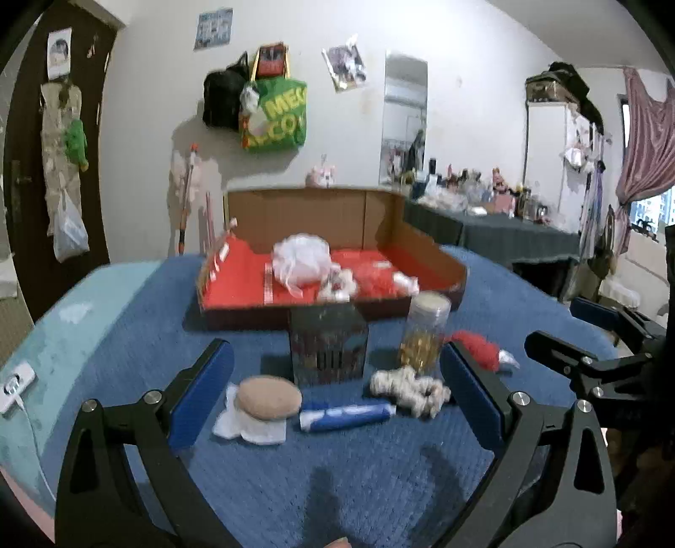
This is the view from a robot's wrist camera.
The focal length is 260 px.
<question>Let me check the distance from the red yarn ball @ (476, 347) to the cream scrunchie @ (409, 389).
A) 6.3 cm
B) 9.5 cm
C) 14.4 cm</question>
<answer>B</answer>
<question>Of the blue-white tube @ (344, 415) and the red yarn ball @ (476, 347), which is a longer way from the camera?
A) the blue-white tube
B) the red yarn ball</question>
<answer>B</answer>
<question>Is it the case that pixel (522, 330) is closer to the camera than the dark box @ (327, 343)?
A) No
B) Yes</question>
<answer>A</answer>
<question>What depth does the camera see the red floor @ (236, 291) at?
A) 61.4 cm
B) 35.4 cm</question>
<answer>B</answer>
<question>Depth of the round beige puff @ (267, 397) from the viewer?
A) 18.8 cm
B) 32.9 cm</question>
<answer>A</answer>
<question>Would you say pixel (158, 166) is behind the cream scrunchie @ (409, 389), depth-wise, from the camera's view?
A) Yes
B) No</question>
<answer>A</answer>
